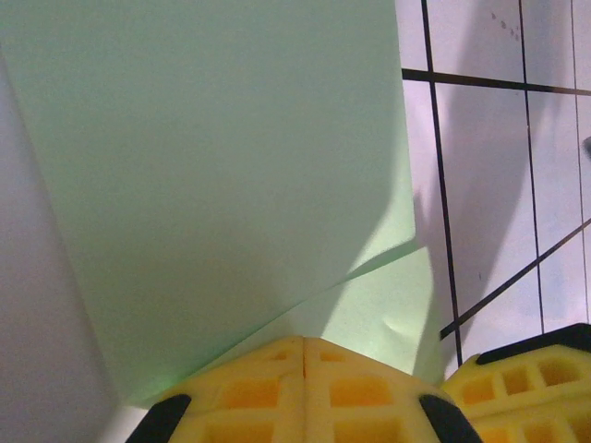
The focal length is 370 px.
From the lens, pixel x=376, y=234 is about 11.8 cm away.
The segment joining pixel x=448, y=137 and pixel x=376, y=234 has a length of 6.0 cm.
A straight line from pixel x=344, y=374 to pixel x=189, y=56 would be 7.4 cm long.
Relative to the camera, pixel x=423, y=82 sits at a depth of 13.6 cm.
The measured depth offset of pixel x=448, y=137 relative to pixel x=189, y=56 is 6.9 cm.
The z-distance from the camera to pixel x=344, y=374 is 7.2 cm.
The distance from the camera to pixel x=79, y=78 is 6.5 cm.
